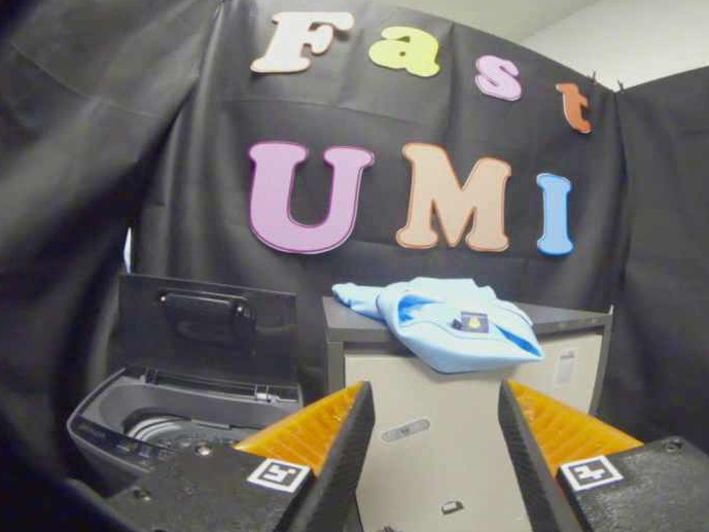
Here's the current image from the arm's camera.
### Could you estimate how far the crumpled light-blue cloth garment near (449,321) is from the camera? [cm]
32 centimeters

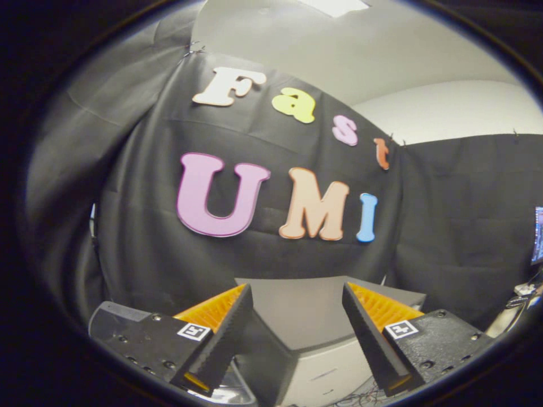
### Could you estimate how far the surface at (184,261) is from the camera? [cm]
43 centimeters

